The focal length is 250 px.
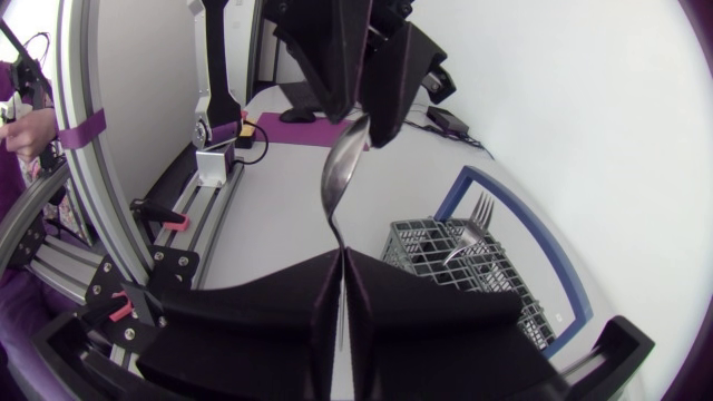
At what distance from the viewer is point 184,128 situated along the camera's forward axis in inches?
74.07

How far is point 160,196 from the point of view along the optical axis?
1460mm

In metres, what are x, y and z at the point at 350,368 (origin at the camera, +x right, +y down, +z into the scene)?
(0.005, 0.213, 0.245)

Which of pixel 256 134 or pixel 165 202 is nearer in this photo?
pixel 256 134

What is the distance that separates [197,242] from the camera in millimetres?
307

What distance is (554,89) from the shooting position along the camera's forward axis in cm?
59.4

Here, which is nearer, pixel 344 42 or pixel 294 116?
pixel 344 42

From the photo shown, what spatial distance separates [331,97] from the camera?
9.0 cm

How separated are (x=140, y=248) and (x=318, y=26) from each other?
24.0 cm

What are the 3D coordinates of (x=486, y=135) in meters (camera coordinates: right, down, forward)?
(0.620, -0.233, 0.985)

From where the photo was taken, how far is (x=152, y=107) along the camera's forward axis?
1.37 metres

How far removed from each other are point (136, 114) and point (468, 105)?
6.674 ft

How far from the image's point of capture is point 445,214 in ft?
0.97

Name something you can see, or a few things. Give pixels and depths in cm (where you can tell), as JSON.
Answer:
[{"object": "metal spoon", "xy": [337, 179]}, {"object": "basket", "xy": [446, 262], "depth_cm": 25.0}, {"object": "fork", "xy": [478, 212], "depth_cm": 23.2}]

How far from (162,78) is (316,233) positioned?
186.7 centimetres

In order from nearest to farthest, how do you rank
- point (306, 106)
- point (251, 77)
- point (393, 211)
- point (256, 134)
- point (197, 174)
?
point (197, 174)
point (393, 211)
point (256, 134)
point (306, 106)
point (251, 77)

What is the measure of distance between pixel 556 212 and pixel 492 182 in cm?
65.4

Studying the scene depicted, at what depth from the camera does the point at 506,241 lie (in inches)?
19.41
